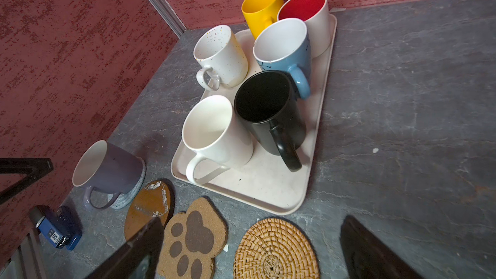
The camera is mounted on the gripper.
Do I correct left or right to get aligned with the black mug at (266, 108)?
Looks like right.
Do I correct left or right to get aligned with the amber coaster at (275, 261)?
Looks like right.
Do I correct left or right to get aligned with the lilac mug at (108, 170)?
Looks like left.
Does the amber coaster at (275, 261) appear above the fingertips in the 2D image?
No.
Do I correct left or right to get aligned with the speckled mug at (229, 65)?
Looks like left.
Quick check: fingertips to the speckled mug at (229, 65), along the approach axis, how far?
The speckled mug at (229, 65): 318 mm.
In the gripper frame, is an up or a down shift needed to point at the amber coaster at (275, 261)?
It's down in the gripper's frame.
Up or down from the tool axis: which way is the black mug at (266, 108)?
It's down.
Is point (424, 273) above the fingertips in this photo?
No.
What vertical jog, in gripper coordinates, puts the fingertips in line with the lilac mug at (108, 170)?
It's 149 mm down.
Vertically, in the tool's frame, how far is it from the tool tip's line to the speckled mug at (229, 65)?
Should be 13 mm up.
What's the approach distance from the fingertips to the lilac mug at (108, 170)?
Approx. 220 mm.
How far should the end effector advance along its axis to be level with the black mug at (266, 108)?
216 mm.
